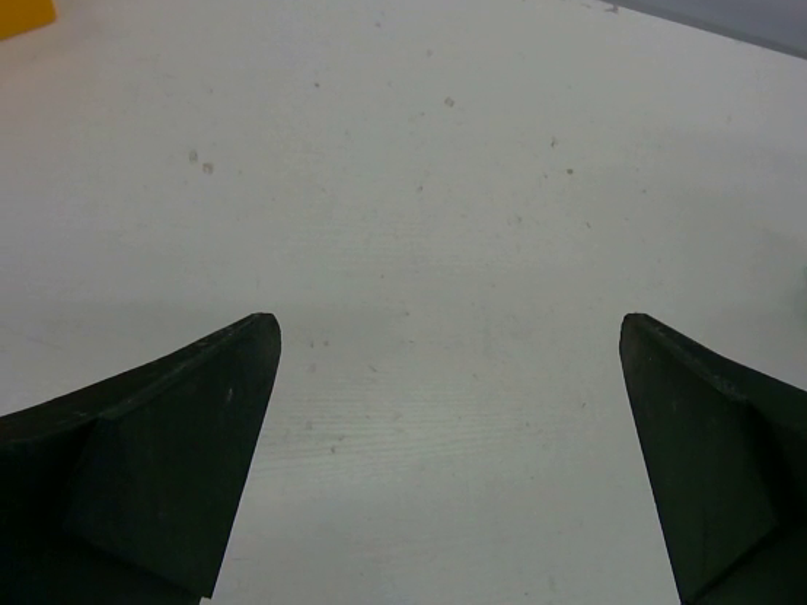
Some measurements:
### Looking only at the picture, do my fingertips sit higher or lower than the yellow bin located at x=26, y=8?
lower

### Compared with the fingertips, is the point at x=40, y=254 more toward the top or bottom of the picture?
top

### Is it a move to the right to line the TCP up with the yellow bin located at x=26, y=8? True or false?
false

